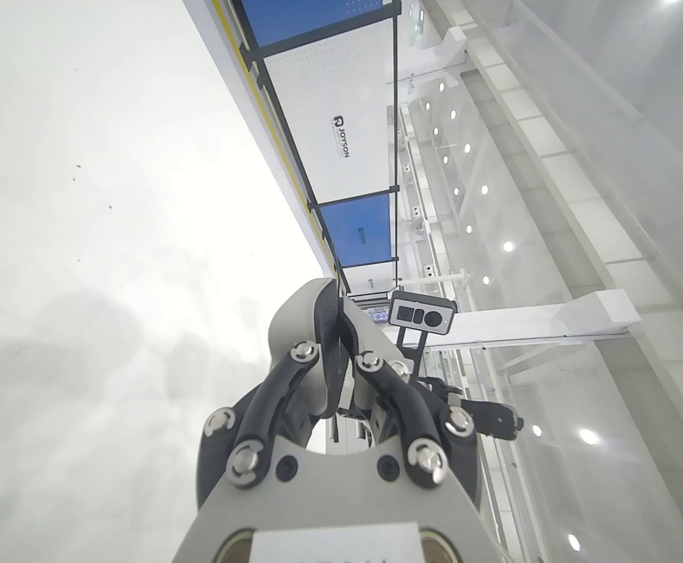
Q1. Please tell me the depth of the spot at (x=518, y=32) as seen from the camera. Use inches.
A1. 157 in

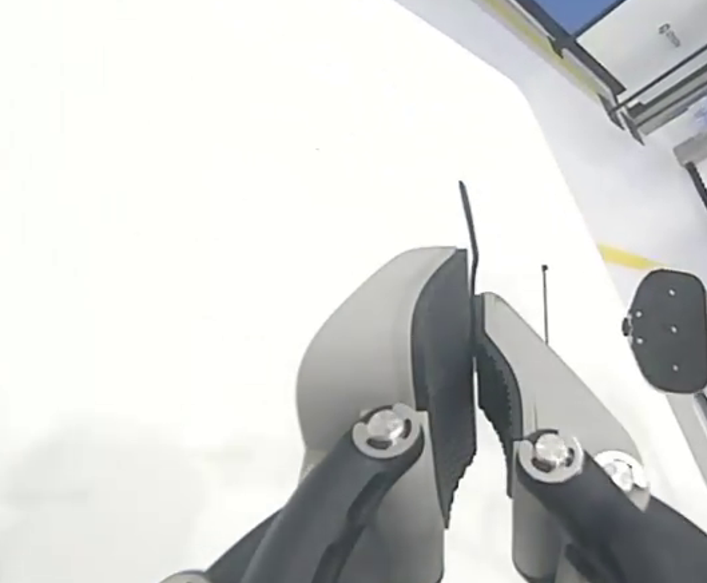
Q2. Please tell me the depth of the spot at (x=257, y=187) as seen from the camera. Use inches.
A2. 13 in

